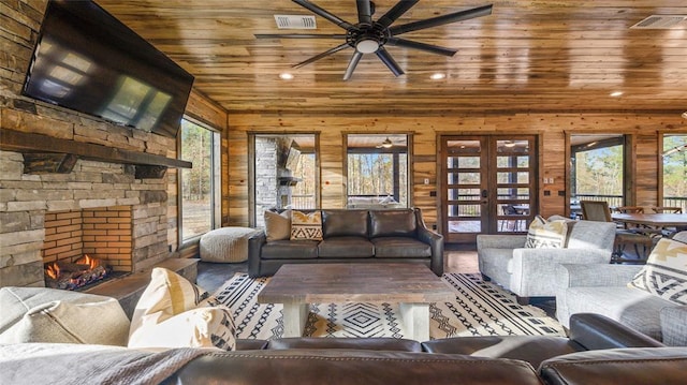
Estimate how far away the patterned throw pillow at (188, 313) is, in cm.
90.0
